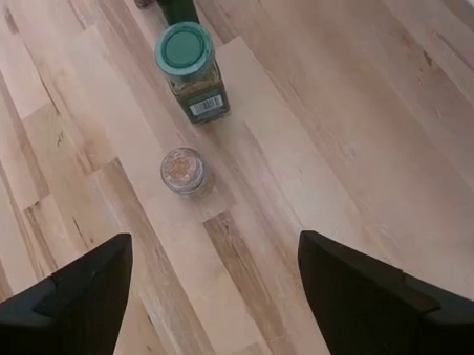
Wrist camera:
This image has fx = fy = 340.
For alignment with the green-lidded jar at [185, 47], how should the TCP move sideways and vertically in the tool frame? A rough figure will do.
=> 0.01 m to the left, 0.07 m up
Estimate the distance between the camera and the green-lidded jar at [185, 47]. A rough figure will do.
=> ~0.26 m
